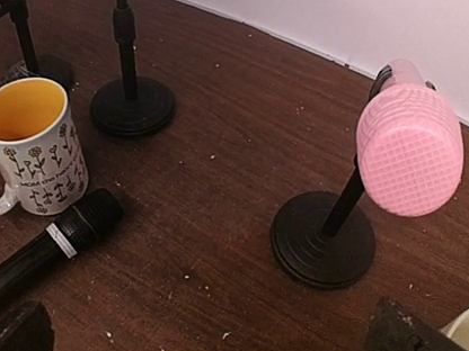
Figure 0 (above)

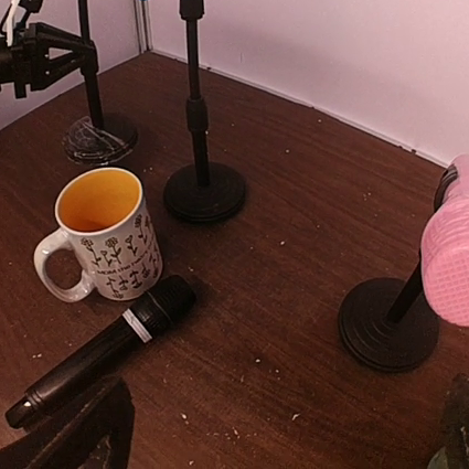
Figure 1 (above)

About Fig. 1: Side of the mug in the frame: left.
